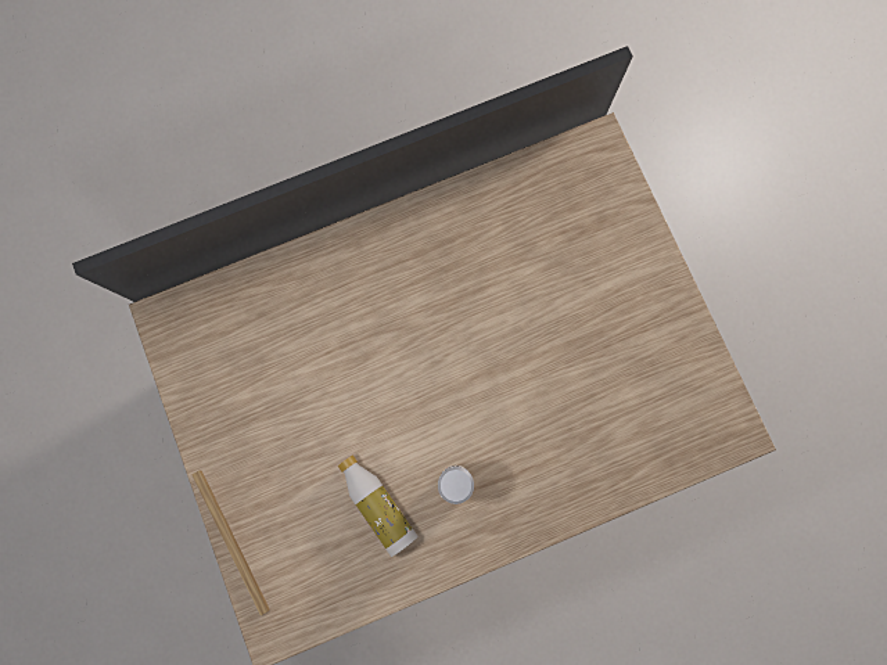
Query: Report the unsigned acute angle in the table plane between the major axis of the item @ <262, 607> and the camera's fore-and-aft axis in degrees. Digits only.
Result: 24
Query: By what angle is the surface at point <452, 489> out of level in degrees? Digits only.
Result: 0
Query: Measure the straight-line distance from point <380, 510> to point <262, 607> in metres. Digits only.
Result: 0.245
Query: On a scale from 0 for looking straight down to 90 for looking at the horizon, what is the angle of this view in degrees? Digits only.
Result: 9
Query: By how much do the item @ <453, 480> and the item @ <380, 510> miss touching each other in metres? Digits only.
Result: 0.071
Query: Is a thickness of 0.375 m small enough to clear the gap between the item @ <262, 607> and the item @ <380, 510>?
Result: No.
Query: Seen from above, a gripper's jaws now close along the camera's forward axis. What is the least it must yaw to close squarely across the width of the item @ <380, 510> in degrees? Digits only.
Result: 54
